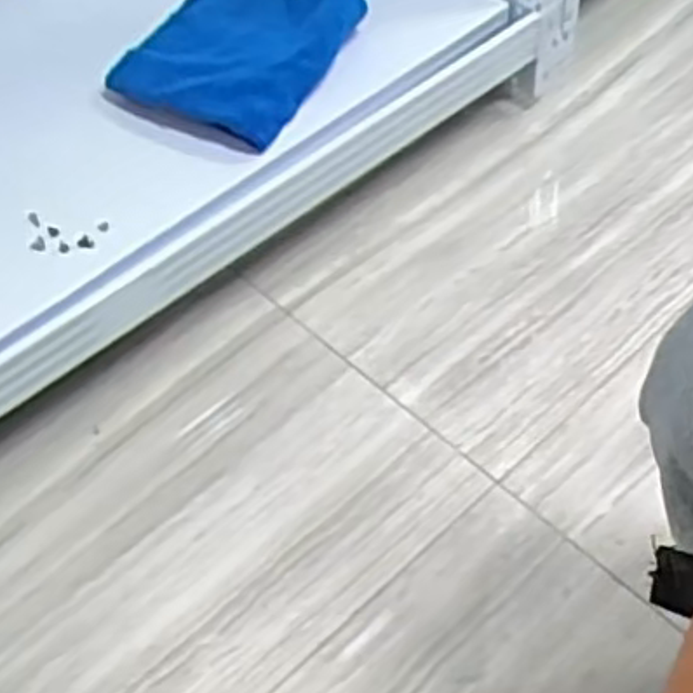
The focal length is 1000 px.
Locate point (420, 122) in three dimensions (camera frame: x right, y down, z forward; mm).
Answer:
(69, -209, 937)

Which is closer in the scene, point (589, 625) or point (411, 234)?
point (589, 625)

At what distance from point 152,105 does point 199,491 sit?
1.113 ft

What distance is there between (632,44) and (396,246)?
0.39 meters

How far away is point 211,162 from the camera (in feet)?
2.88

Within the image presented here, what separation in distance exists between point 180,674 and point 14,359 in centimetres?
25.9

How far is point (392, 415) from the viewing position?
0.84 m

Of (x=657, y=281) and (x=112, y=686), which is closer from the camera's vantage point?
(x=112, y=686)

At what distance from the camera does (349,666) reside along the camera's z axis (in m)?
0.71

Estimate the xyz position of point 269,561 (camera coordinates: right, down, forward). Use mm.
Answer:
(-59, 165, 761)

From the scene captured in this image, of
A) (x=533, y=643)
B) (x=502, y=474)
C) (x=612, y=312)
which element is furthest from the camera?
(x=612, y=312)

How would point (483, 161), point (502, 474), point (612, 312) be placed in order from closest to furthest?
1. point (502, 474)
2. point (612, 312)
3. point (483, 161)

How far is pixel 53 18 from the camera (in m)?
1.27

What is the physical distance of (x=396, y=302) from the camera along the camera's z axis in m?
0.91

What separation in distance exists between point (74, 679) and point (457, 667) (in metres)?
0.28

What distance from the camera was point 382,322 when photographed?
0.90 metres

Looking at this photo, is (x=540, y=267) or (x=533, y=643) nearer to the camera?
(x=533, y=643)

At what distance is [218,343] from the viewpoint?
88.7 cm

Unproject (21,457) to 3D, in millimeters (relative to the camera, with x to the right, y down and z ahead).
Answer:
(-273, 93, 841)

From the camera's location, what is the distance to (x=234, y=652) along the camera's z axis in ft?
2.36

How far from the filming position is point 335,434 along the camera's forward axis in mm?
828

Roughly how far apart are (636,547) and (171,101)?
53.2cm

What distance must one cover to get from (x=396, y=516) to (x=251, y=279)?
28.0cm
